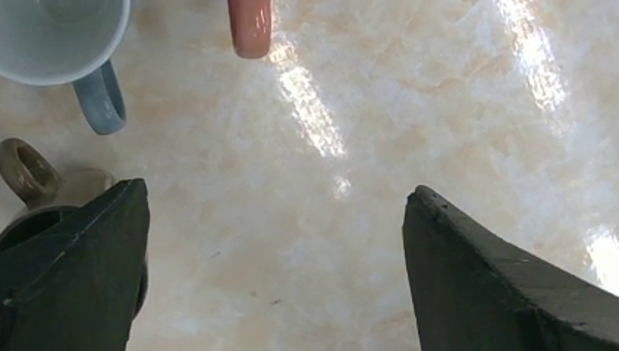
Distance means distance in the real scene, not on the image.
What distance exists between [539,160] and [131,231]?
12.21 inches

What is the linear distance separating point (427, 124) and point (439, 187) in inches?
1.58

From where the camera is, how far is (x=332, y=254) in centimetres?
38.4

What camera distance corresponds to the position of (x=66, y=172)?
1.111ft

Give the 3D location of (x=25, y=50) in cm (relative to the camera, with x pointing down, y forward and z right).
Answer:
(-5.2, 25.2, -11.8)

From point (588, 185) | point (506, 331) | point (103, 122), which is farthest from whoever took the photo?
point (588, 185)

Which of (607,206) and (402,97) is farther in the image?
(607,206)

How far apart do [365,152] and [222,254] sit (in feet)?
0.335

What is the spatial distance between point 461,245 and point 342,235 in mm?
273

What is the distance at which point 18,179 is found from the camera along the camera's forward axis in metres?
0.262

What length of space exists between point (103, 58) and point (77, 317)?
0.162 metres

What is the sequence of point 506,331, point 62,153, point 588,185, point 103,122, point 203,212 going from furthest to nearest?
point 588,185 → point 203,212 → point 62,153 → point 103,122 → point 506,331

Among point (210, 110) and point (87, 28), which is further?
point (210, 110)

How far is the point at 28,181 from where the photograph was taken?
0.864 ft

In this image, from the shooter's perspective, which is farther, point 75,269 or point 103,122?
point 103,122

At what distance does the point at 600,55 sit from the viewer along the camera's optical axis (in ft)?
1.232

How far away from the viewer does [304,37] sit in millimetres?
340

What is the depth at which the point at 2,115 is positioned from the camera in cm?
32.3

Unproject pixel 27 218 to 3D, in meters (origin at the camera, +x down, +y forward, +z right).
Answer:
(0.018, 0.257, -0.117)

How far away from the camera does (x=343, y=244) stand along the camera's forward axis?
15.09 inches

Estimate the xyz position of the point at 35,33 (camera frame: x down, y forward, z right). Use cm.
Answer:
(-6.4, 27.3, -12.3)

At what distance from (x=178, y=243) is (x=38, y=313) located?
28.5 cm

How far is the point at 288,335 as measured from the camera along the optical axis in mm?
396
